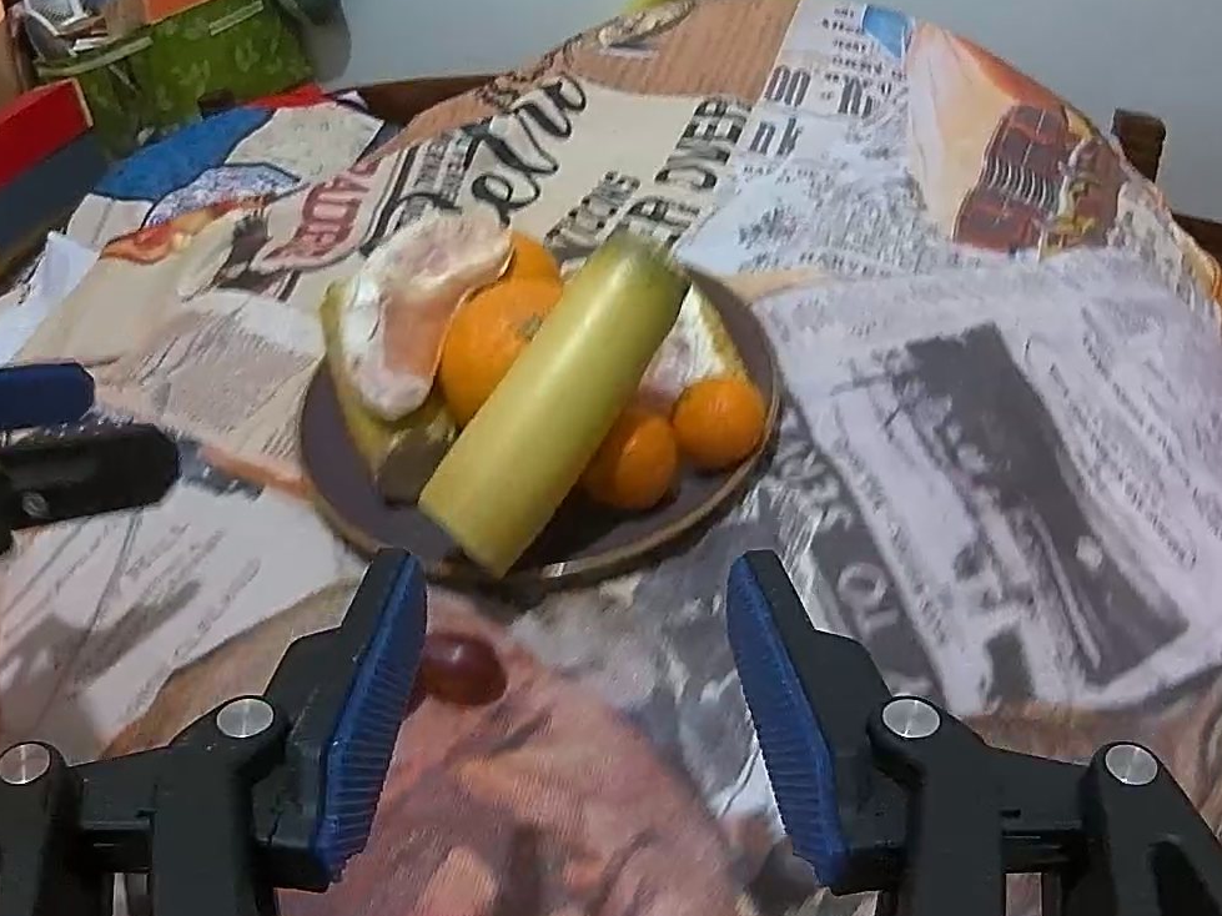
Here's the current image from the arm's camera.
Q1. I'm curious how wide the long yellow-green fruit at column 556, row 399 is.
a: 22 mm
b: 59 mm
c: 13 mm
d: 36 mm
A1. d

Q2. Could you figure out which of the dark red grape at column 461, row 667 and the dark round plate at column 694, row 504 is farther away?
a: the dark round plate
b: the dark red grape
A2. a

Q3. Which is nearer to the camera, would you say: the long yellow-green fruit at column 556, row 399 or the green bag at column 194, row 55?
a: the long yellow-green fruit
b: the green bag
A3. a

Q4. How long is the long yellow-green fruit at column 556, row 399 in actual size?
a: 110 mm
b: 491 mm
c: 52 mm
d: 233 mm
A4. a

